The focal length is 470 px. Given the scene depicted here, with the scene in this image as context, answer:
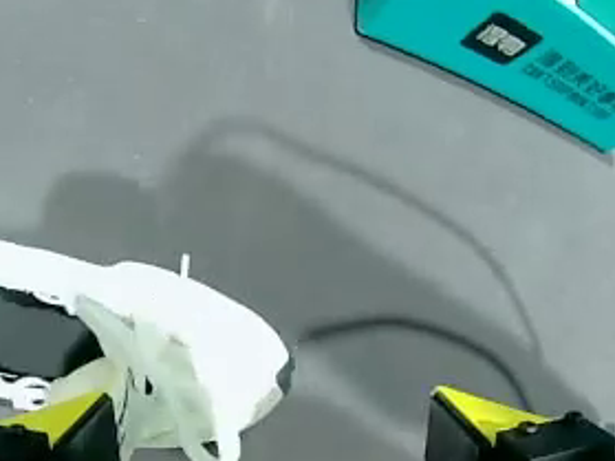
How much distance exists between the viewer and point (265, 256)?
1.036 ft

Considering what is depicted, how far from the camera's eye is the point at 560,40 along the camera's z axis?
329 mm

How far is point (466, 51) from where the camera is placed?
375 mm

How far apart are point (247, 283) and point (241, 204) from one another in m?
0.054

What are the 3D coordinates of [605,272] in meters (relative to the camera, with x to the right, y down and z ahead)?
(0.345, 0.048, 0.460)

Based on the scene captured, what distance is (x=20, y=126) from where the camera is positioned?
0.266m

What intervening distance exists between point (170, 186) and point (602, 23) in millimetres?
600

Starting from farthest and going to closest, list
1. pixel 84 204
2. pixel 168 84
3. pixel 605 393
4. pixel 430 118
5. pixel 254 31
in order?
1. pixel 605 393
2. pixel 430 118
3. pixel 254 31
4. pixel 168 84
5. pixel 84 204

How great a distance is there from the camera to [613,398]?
44.2cm

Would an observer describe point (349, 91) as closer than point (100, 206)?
No

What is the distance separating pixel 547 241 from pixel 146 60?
398 millimetres

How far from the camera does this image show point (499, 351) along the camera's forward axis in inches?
14.93

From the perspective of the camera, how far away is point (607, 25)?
49.8 centimetres

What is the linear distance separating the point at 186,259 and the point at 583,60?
370 millimetres

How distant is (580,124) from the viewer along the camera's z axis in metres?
0.446

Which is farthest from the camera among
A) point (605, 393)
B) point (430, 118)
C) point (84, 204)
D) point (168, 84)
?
point (605, 393)

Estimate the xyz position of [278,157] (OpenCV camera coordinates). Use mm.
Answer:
(-20, -52, 332)

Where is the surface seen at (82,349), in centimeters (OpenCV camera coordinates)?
(-12.5, 6.7, 23.4)

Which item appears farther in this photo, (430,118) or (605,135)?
(605,135)

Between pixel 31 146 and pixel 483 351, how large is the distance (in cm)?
38.5

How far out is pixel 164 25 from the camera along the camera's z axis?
31.7 centimetres

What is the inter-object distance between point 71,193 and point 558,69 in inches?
16.31
